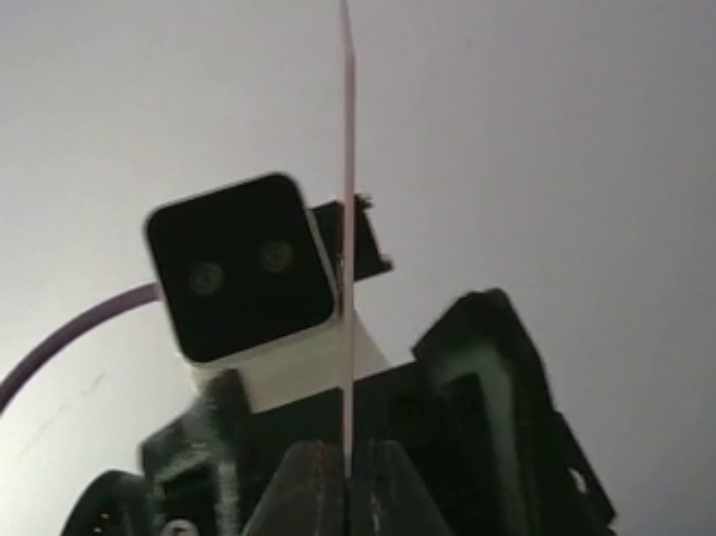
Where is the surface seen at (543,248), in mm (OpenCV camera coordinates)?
(148, -17, 682)

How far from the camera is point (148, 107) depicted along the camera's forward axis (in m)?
0.74

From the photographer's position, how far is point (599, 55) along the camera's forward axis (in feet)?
2.22

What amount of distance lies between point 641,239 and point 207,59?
0.40 m

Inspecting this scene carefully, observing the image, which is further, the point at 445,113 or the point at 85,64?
the point at 85,64

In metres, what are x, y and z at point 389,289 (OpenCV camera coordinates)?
(0.026, 0.016, 0.703)

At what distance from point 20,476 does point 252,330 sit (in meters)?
0.62

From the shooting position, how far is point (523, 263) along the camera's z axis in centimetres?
68.4

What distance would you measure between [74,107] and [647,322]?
526 millimetres

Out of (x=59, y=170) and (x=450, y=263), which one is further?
(x=59, y=170)

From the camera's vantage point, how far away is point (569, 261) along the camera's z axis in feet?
2.23

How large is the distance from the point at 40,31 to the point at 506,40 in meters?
0.43

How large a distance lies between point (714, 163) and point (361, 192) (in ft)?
0.92

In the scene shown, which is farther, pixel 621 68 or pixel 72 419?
pixel 72 419

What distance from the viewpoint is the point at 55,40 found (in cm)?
76.2

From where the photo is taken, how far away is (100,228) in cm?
74.8

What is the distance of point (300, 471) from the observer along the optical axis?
8.6 cm

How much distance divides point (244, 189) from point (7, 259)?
0.62 meters

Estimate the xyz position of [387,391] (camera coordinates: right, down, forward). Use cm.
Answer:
(0.6, 2.6, 18.7)

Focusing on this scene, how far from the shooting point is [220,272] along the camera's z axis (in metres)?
0.21

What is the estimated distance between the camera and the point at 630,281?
0.67 meters
